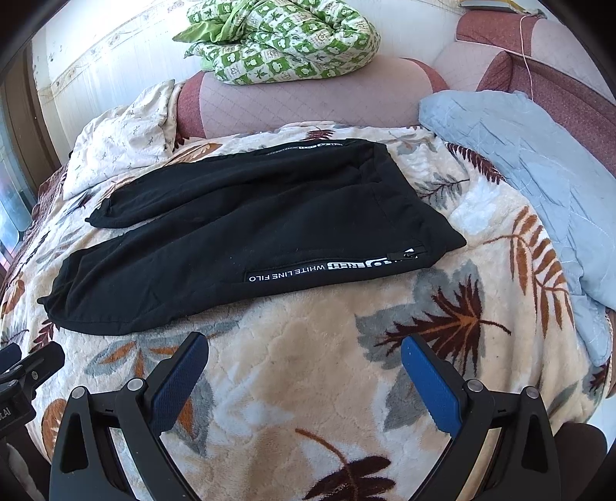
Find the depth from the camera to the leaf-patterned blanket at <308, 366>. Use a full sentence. The distance between the camera and the leaf-patterned blanket at <308, 366> comes out to 150 millimetres.
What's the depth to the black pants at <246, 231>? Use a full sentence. The image puts the black pants at <246, 231> at a depth of 234 millimetres.
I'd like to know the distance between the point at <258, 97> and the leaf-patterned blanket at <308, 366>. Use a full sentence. The leaf-patterned blanket at <308, 366> lies at a distance from the point at <258, 97> of about 581 millimetres.
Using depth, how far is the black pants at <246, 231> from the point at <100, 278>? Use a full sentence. The actual distance between the black pants at <246, 231> and the point at <100, 278> is close to 195 millimetres.
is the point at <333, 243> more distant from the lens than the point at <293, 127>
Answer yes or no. No.
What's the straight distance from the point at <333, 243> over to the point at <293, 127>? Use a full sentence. The distance of the point at <333, 243> from the point at <293, 127> is about 445 millimetres.
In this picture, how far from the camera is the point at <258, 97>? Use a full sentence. The distance between the lens and the point at <258, 97> is 463 millimetres.
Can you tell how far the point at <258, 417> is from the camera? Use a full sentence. The distance between the camera and the point at <258, 417> comes out to 126 millimetres.
